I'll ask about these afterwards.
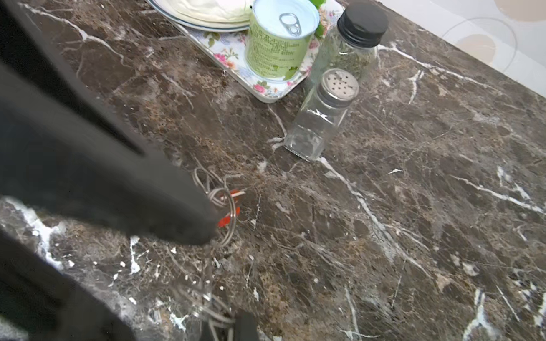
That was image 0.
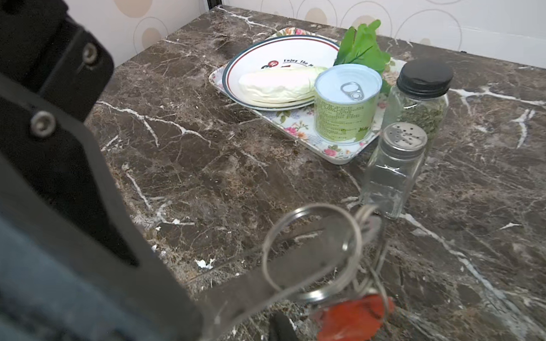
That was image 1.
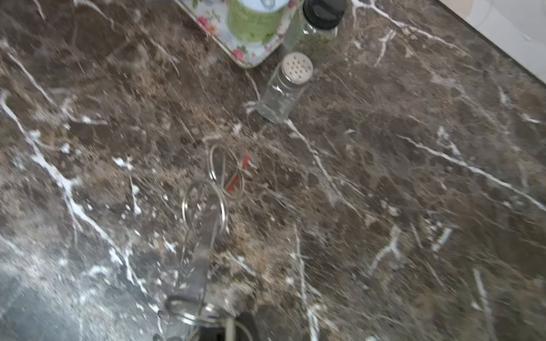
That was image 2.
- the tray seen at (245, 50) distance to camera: 37.7 cm.
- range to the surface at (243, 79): 37.1 cm.
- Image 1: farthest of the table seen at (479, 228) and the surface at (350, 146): The surface at (350, 146).
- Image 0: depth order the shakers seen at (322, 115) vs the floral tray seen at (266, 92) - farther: The floral tray.
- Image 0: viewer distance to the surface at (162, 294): 22.0 cm.
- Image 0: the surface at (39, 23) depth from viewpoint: 30.5 cm.
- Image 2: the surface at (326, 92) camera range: 40.0 cm.
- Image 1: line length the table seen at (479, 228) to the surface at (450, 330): 10.1 cm.
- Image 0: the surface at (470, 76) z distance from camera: 45.2 cm.
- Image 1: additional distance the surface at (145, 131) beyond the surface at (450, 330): 19.2 cm.
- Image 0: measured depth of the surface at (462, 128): 39.9 cm.
